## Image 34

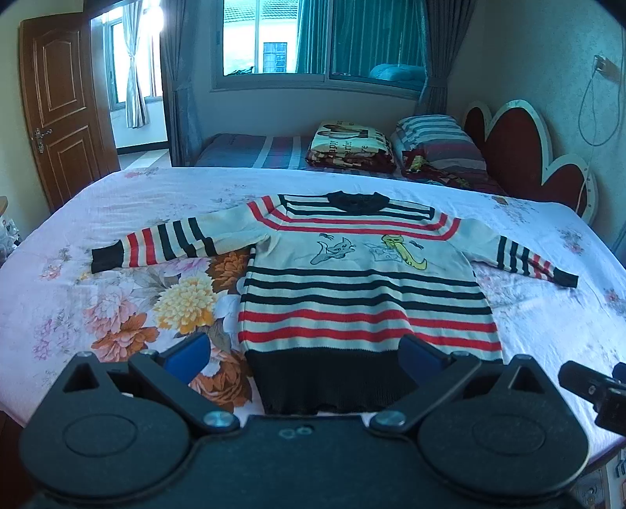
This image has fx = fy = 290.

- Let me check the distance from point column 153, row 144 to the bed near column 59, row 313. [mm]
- 3722 millimeters
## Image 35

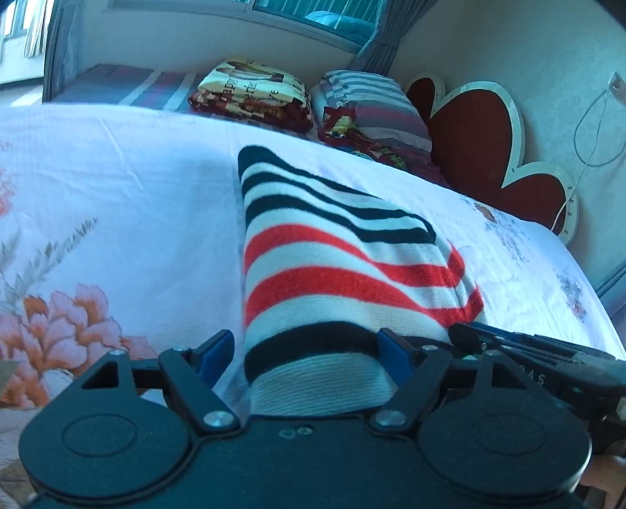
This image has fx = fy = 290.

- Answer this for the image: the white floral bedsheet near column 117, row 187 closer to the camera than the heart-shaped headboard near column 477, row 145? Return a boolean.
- true
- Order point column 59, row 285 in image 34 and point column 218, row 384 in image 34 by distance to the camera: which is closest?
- point column 218, row 384 in image 34
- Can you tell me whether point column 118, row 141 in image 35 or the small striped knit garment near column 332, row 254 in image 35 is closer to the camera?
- the small striped knit garment near column 332, row 254 in image 35
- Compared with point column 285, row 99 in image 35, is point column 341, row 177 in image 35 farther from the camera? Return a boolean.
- false
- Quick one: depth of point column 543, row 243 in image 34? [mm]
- 628 millimeters
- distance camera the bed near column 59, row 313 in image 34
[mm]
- 380 millimeters
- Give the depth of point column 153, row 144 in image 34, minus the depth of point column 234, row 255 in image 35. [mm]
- 3073 millimeters
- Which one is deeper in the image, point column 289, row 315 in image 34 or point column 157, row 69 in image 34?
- point column 157, row 69 in image 34
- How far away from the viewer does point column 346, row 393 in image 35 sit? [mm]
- 111 millimeters
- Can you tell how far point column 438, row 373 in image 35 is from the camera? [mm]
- 81 millimeters
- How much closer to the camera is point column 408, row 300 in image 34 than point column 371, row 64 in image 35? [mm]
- 984 millimeters
